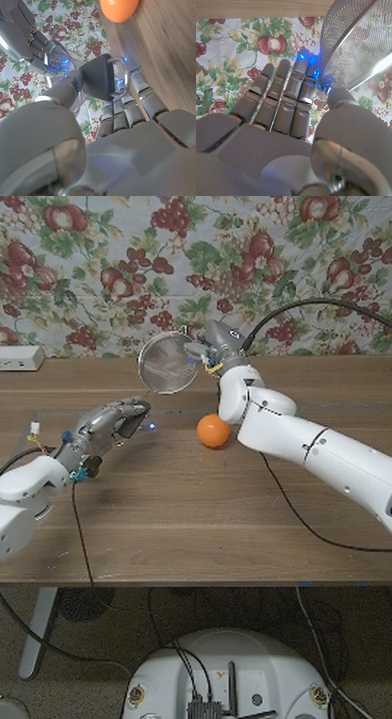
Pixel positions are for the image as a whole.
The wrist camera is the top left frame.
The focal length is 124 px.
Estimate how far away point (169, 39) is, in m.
0.181
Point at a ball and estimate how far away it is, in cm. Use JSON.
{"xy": [118, 6], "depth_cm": 20.8}
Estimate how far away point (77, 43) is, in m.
0.647
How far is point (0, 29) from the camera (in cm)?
19.0
